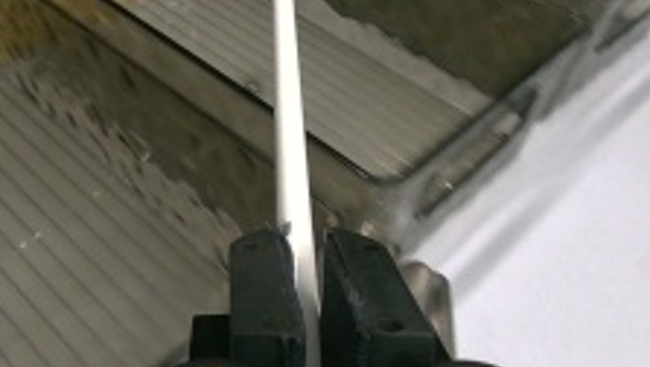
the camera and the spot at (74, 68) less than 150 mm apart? no
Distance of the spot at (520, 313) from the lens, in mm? 279 mm
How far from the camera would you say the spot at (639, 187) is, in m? 0.347 m
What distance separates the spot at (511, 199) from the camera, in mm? 327 mm
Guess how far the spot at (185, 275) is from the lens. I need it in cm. 26.1 cm
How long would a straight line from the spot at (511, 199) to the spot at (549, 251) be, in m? 0.034 m
